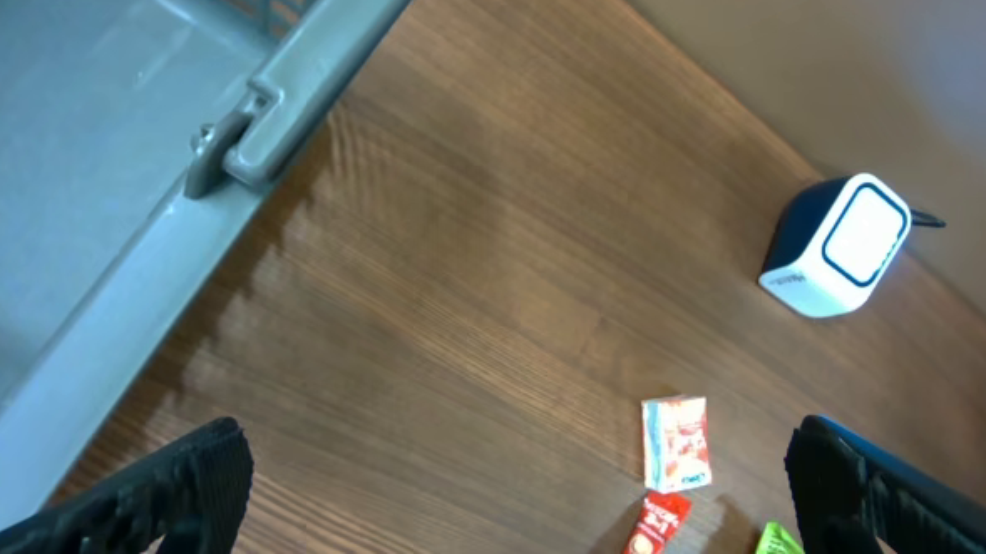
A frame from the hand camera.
Question: Which way is the red packet at <663, 514> from the fingertips, left or right, and how far, in mm?
Answer: right: 117

Question: Along the gripper's pointing direction, how far is the fingertip plane from the red packet at <663, 514>, in mm? Leave out the unit.
Answer: 236

